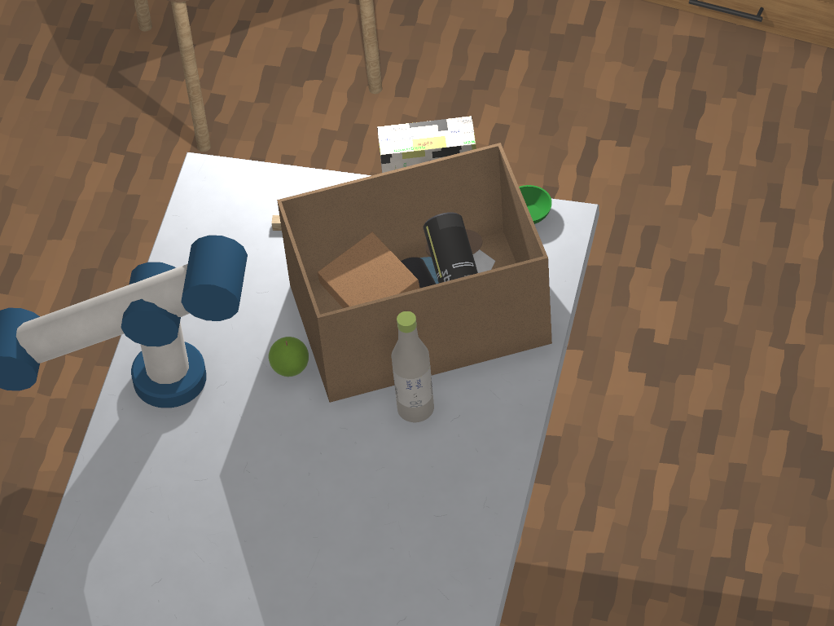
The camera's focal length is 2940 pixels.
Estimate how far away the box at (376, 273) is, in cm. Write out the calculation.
True span: about 12.1 cm
Endpoints: (338, 302), (397, 258)
Apparent span = sqrt((397 - 338)^2 + (302 - 258)^2) = 74 px
Depth = focal length * true span / apparent span = 2940 * 12.1 / 74 = 480.7 cm
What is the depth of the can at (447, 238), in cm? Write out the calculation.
True span: about 11.4 cm
Endpoints: (440, 213), (458, 278)
Apparent span = sqrt((458 - 440)^2 + (278 - 213)^2) = 67 px
Depth = focal length * true span / apparent span = 2940 * 11.4 / 67 = 500.2 cm
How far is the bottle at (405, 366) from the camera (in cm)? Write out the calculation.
True span: about 5.9 cm
Endpoints: (392, 368), (429, 364)
Apparent span = sqrt((429 - 392)^2 + (368 - 364)^2) = 37 px
Depth = focal length * true span / apparent span = 2940 * 5.9 / 37 = 468.8 cm
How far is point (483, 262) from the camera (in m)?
4.856
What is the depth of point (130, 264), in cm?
587.4
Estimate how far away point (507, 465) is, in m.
4.695
